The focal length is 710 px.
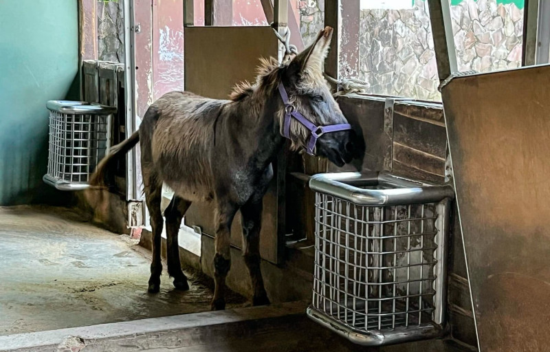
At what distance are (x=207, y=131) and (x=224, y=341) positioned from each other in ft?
3.94

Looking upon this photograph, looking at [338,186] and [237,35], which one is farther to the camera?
[237,35]

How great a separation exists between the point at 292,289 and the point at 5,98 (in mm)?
4556

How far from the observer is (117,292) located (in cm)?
468

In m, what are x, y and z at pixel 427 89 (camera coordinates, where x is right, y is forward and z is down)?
(0.93, 4.32, -0.53)

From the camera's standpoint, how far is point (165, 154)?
4.29 metres

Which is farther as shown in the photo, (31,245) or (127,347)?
(31,245)

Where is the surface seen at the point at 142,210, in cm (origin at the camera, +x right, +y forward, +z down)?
(-119, 640, 31)

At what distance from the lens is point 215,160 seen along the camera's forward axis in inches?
149

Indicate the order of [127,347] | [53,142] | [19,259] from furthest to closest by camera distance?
[53,142] → [19,259] → [127,347]

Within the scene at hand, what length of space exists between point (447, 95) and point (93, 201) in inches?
229

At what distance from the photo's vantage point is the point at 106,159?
4.89 meters

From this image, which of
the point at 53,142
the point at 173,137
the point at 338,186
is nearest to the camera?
the point at 338,186

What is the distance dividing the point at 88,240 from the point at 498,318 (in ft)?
16.4

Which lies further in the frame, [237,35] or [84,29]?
[84,29]

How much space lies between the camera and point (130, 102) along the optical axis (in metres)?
6.18

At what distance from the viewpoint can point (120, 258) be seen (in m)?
5.57

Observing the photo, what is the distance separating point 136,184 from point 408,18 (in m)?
2.72

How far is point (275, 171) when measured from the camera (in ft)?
12.8

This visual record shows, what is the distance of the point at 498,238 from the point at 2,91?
21.5 feet

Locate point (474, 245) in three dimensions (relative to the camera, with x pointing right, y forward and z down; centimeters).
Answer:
(47, 169, 16)

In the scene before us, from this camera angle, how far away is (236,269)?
4.53 metres

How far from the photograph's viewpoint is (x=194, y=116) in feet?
13.5
